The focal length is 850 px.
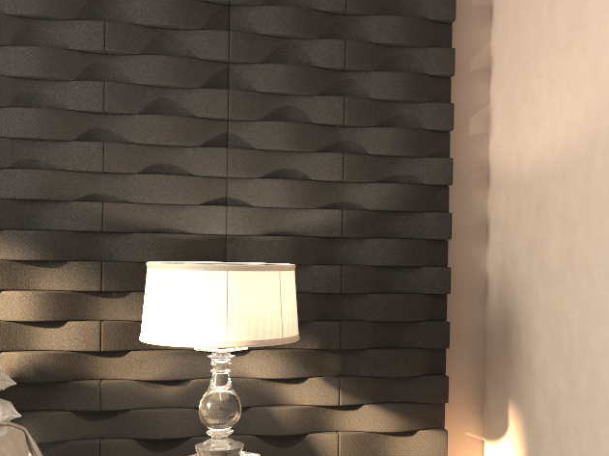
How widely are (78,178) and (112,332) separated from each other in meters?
0.52

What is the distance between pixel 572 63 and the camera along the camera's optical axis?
2341 millimetres

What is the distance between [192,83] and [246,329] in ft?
3.29

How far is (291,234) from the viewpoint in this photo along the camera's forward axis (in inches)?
119

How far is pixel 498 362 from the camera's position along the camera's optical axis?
2959 mm

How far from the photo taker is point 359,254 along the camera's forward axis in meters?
3.05

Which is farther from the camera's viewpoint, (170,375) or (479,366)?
(479,366)

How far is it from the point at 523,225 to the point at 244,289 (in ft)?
3.14

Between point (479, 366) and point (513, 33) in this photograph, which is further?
point (479, 366)

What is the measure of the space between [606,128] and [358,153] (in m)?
1.12

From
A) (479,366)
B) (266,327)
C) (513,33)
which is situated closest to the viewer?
(266,327)

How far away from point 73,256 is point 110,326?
0.26 m

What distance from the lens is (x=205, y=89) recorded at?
2.99 m

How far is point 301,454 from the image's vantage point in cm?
301

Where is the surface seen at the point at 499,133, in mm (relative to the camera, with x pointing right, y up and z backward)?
(703, 344, -3023)

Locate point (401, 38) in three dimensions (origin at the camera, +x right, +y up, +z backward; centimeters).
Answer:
(35, 68, -304)

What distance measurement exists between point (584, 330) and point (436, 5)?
142 cm

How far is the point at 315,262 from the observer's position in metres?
3.02

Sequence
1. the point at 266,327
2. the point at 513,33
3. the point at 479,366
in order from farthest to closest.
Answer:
the point at 479,366, the point at 513,33, the point at 266,327

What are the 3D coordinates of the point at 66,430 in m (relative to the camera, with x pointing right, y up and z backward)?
(-0.78, -0.67, -2.93)

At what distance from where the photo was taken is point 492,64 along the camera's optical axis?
3132mm

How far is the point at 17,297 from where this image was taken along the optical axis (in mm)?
2915
